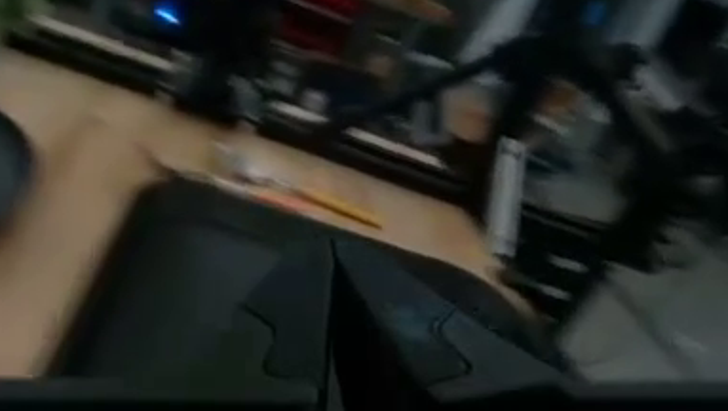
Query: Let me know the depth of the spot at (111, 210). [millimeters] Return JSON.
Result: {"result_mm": 471}
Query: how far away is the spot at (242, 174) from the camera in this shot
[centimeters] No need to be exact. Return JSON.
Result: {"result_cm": 64}
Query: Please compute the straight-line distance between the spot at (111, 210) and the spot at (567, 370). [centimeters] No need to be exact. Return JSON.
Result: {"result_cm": 39}
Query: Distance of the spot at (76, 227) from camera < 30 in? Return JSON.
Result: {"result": true}
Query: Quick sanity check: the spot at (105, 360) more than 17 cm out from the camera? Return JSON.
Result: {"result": true}
